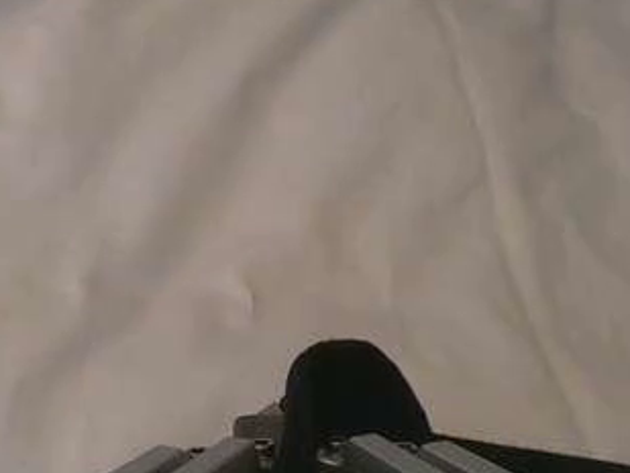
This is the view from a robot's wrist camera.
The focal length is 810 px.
Camera-to-point (247, 74) range, in centimeters?
=> 37.3
Camera-to-point (522, 429) range, in centimeters?
=> 27.1
Camera-to-point (11, 33) range, in centimeters?
=> 35.2
Camera-to-point (376, 270) range, in centimeters?
=> 30.5
Camera-to-point (141, 272) range, in centimeters?
=> 27.6
